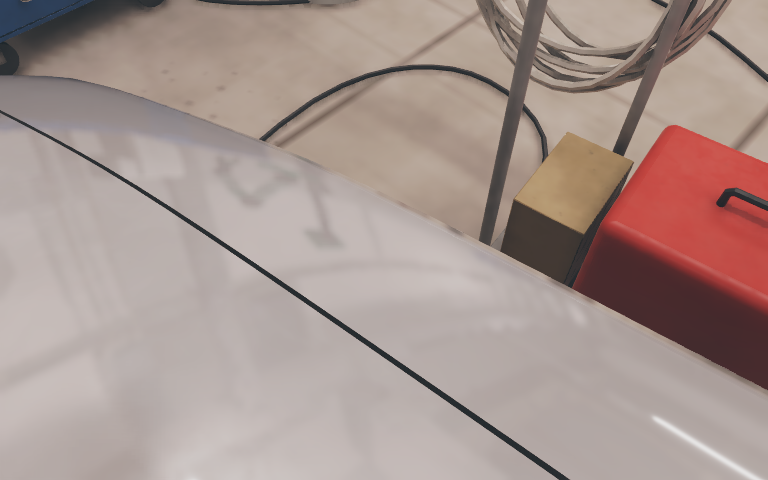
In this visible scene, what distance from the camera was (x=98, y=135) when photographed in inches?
16.63

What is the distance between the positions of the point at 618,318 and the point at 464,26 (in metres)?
1.929

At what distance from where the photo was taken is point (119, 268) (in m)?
0.306

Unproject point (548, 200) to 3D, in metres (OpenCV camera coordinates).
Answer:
(0.296, -0.071, 1.153)

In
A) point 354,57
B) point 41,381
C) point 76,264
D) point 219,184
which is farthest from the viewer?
point 354,57

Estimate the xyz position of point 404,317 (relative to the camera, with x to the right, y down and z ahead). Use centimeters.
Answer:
(0.9, 3.4, 28.1)

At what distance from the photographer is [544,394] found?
25.0cm

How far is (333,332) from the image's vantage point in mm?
274

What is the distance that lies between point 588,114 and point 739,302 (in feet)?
3.285

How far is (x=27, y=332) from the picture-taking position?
276mm

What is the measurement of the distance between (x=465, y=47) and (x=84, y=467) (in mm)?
1939

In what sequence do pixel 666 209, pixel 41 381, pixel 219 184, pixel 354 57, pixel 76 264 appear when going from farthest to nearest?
pixel 354 57
pixel 666 209
pixel 219 184
pixel 76 264
pixel 41 381

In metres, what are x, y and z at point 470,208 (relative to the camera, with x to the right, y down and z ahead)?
(0.217, -0.079, 1.610)

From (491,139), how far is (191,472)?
1617 mm

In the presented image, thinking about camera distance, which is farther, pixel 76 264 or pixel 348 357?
pixel 76 264

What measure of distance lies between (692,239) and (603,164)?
0.277 metres

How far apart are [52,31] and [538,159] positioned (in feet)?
5.136

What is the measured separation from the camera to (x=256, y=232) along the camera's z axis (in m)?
0.327

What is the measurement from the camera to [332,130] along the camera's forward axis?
177.6 centimetres

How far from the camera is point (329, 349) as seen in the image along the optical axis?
266mm

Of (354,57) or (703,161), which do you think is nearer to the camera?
(703,161)

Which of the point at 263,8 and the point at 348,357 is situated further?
the point at 263,8

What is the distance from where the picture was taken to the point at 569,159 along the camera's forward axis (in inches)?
47.87
